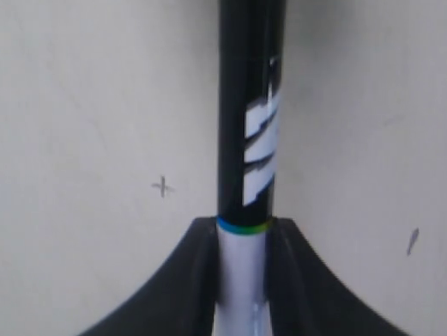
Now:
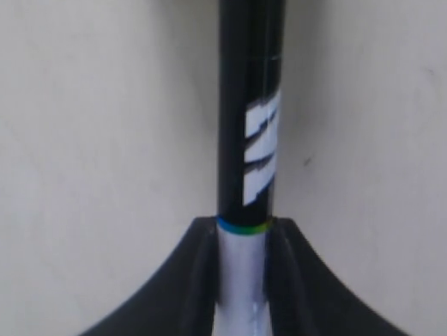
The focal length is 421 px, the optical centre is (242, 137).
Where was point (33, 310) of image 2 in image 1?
[60, 133]
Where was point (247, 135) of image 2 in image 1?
moved
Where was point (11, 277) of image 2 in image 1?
[35, 99]
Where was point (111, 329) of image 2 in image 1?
on the gripper
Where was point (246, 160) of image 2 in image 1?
moved
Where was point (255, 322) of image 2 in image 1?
moved
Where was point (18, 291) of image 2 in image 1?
[44, 113]
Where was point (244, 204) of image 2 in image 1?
moved
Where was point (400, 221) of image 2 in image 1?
[434, 29]
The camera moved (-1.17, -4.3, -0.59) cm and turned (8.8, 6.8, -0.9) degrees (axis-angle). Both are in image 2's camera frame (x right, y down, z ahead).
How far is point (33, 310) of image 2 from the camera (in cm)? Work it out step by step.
Match in image 1: (60, 133)
Lens distortion: small
Without the rotation = (60, 133) rotated by (-8.8, -6.8, 0.9) degrees = (-6, 196)
Disparity in y = 196 - 310 = -114 px
Pixels from centre = 196 - 137 = 59 px
Depth = (focal length * move down - pixels from centre * move ahead) / disparity = (421 * (-4.3) - 59 * (-0.59)) / (-114) = (-1810.3 - (-34.81)) / (-114) = -1775.49 / (-114) = 15.6 cm
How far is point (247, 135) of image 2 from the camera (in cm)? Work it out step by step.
Match in image 1: it moved, so can't triangulate
Estimated depth: about 9.3 cm
